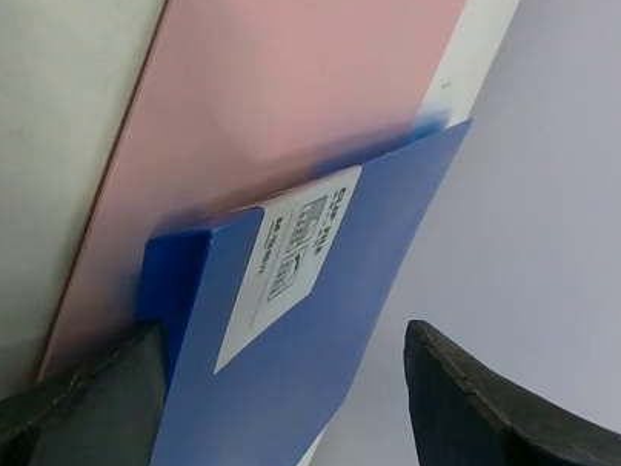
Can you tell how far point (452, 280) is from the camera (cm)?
Approximately 50.6 centimeters
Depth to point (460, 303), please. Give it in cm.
Approximately 50.2 centimeters
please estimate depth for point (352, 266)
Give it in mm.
Approximately 282 millimeters
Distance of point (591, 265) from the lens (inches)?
Approximately 18.8 inches
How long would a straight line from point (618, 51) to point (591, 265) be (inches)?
Approximately 6.9 inches
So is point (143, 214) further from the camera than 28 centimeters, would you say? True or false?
False
